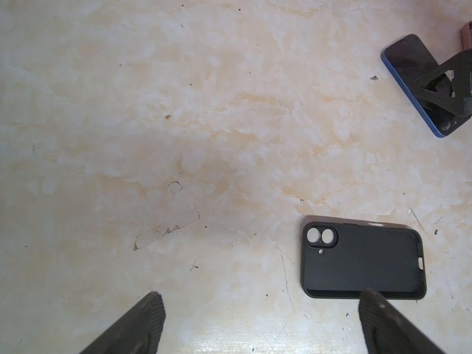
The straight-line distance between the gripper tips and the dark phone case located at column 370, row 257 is 20.3 centimeters.
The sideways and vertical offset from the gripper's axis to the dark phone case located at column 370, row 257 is 13.0 centimeters right and 9.5 centimeters down.
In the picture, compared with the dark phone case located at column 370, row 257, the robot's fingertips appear lower.
